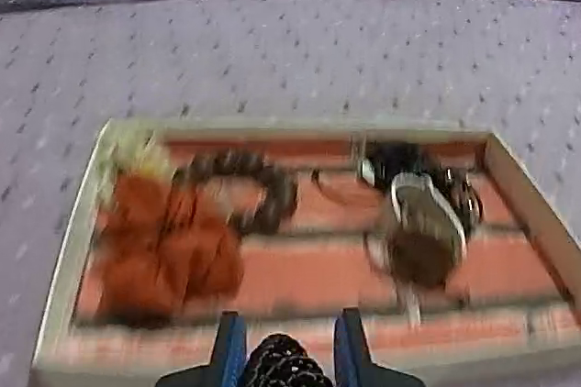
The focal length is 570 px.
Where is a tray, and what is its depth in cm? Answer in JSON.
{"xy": [525, 306], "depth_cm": 34.5}
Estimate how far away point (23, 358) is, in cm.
28.7
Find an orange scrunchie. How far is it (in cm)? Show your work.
Pixel: (173, 248)
Edges: (107, 248), (240, 248)
Size in pixels = 240 - 107 = 133 px
Real size ~ 8.0 cm
Depth = focal length * real size / size in pixels = 570 * 8.0 / 133 = 34.3 cm
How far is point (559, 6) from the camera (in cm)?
106.3
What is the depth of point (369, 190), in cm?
44.5
